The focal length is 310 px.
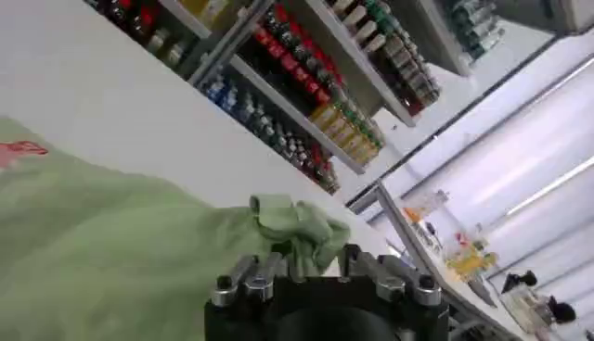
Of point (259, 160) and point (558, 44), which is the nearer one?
point (259, 160)

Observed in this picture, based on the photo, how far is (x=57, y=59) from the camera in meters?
0.290

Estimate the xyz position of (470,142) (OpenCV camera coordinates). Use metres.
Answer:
(1.488, -0.280, 2.633)

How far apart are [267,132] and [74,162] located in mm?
1158

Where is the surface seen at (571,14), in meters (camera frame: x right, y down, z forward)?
(1.145, -0.672, 1.282)

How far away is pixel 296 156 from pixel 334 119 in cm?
25.0

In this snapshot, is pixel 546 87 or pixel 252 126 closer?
pixel 252 126

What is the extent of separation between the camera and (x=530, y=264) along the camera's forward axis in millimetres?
3785

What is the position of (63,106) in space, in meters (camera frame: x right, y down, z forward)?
(-0.200, -0.058, 0.259)

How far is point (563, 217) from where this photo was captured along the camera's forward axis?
11.056 feet

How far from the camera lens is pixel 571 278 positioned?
4.071 metres

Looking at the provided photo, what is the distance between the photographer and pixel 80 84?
0.292 meters

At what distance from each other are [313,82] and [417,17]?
601 mm

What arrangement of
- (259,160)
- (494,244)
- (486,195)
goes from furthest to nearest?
(494,244), (486,195), (259,160)

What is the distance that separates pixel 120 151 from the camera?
0.903 feet

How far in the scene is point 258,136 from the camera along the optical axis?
1.377 meters

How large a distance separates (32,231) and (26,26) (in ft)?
0.757

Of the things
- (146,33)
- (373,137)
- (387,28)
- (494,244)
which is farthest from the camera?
(494,244)

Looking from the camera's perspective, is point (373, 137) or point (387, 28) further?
point (373, 137)

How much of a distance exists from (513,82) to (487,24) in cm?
125.7

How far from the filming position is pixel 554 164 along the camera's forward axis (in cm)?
291.8

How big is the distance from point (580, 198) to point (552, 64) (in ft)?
5.738

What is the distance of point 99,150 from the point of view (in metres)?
0.257
